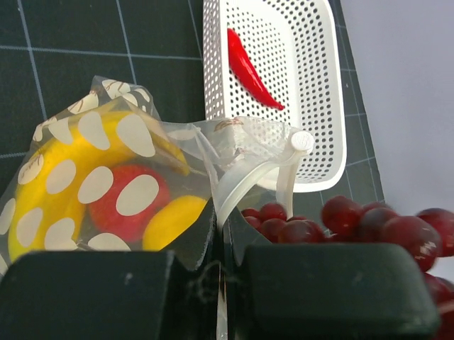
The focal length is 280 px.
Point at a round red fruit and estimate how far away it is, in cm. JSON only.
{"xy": [341, 214], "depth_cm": 13.4}
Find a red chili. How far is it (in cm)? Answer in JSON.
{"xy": [240, 63], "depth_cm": 41.3}
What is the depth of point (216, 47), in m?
0.35
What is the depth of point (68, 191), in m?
0.23
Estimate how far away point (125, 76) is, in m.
0.34
